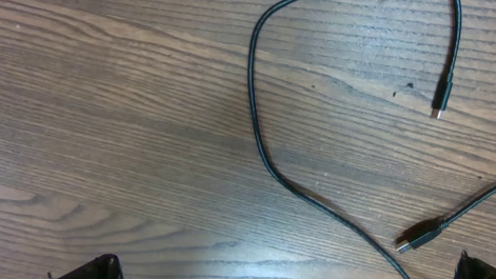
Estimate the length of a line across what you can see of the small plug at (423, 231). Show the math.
Real span ≈ 4.2 cm
Edge pixels: (397, 245), (441, 223)
Span in the image = √((441 − 397)² + (245 − 223)²) = 49 px
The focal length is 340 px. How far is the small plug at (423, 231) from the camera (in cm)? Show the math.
Distance = focal length × real span / span in the image = 340 × 4.2 / 49 = 29.1 cm
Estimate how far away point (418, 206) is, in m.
0.296
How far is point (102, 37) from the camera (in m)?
0.271
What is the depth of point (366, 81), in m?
0.273
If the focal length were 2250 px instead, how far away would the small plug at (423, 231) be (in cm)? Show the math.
Distance = focal length × real span / span in the image = 2250 × 4.2 / 49 = 192.9 cm
